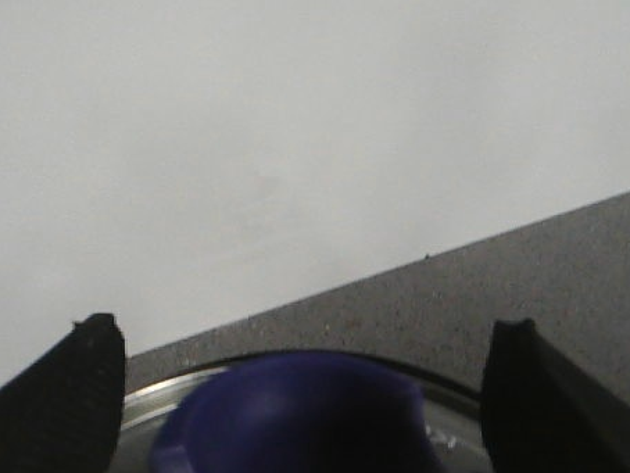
The distance from the camera to point column 279, row 40 comes out to three hundred seventy-five millimetres.
The direct distance between point column 405, row 33 and point column 110, row 95 works out to one hundred eighty-three millimetres.
Judging by eye, point column 172, row 355 is four hundred twenty-four millimetres from the camera.
Point column 251, row 3 is at a depth of three hundred fifty-six millimetres.
